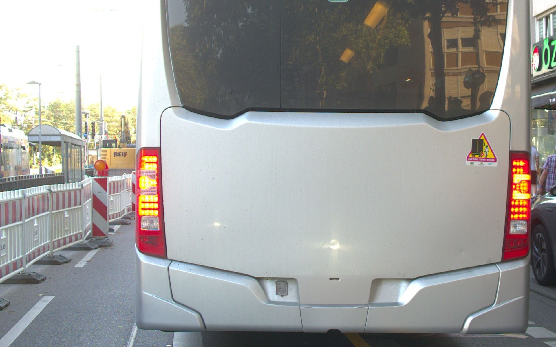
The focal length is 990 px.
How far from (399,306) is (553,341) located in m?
2.87

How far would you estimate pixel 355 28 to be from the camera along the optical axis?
19.8 feet

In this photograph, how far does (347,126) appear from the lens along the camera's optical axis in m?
6.03

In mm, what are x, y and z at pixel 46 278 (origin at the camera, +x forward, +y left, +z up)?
(11977, 2774, -1298)

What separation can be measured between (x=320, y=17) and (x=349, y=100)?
54 centimetres

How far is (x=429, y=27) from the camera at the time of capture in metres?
6.03

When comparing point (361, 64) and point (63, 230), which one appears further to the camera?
point (63, 230)

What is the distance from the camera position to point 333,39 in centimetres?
606

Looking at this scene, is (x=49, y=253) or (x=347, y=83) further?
(x=49, y=253)

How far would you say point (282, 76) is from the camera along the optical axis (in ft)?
19.9

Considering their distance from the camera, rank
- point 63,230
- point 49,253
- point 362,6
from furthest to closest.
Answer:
point 63,230, point 49,253, point 362,6

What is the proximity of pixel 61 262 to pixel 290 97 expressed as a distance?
341 inches

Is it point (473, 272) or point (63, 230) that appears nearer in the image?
point (473, 272)

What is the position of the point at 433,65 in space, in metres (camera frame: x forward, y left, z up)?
(6.05, -0.96, 0.64)

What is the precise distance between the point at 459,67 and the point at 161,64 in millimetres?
1831

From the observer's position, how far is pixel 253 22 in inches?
239

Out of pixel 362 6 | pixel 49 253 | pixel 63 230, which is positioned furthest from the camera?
pixel 63 230

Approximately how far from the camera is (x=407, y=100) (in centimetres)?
613

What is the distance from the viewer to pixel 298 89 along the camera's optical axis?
607cm

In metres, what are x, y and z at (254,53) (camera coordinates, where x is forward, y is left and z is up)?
(6.08, 0.13, 0.71)

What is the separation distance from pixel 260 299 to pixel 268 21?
5.56 feet

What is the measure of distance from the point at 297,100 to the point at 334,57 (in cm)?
34

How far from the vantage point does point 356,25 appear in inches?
241
